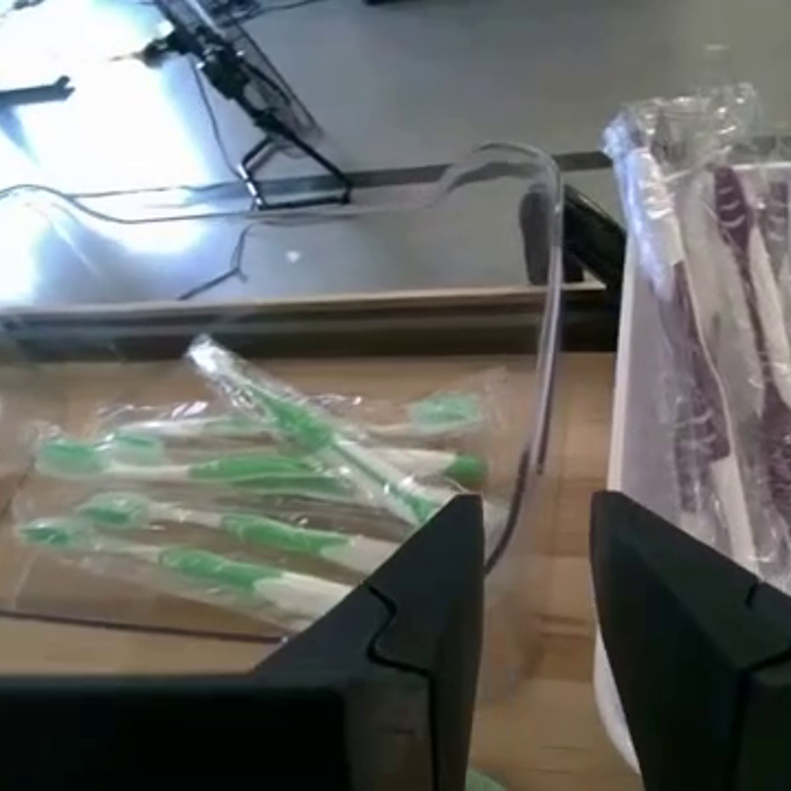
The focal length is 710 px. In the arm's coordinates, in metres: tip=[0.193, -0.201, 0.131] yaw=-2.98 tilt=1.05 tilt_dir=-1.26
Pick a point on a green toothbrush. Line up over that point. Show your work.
Green toothbrush: at (117, 508)
Where the gripper would land: (636, 736)
Offset right in the image ≈ -0.198 m
Offset up in the image ≈ 0.092 m
Image right, in the arm's axes = (cos(yaw), sin(yaw)) = (cos(-2.98), sin(-2.98)) = (-0.987, -0.161)
Image up, in the arm's axes = (-sin(yaw), cos(yaw)) = (0.161, -0.987)
Move = offset right · image right + offset up · image up = -0.198 · (-0.987, -0.161) + 0.092 · (0.161, -0.987) = (0.210, -0.059) m
New position = tip + move = (0.193, -0.201) + (0.210, -0.059) = (0.403, -0.260) m
Distance to move = √(0.210² + (-0.059)²) = 0.218 m
Lined up before moving (within 0.02 m)? 0.218 ≥ 0.02, so no
